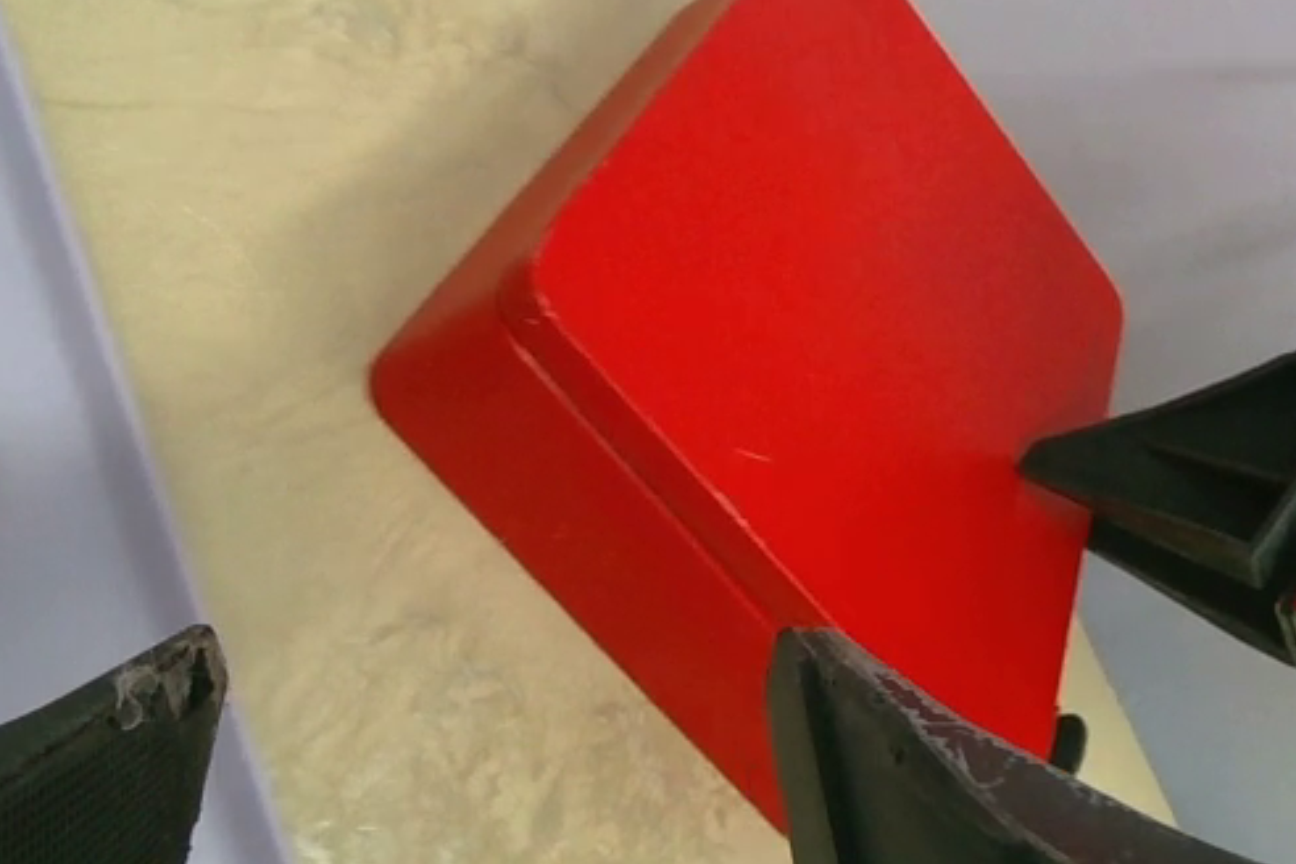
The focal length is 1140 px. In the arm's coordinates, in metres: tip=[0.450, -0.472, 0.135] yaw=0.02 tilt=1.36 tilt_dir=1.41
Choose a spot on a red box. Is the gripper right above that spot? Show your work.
Red box: at (728, 375)
Going straight down, the gripper lands at: (178, 781)
Offset right in the image: about 0.090 m
Offset up in the image: about 0.095 m
Image right, in the arm's axes = (cos(yaw), sin(yaw)) = (cos(0.02), sin(0.02)) = (1.000, 0.020)
Image up, in the arm's axes = (-sin(yaw), cos(yaw)) = (-0.020, 1.000)
Move = offset right * image right + offset up * image up = 0.090 * (1.000, 0.020) + 0.095 * (-0.020, 1.000) = (0.088, 0.097) m
Target = tip + move = (0.450, -0.472) + (0.088, 0.097) = (0.538, -0.375) m
Length of the move = sqrt(0.088^2 + 0.097^2) = 0.131 m
Lined up (within 0.02 m)? 0.131 >= 0.02, so no
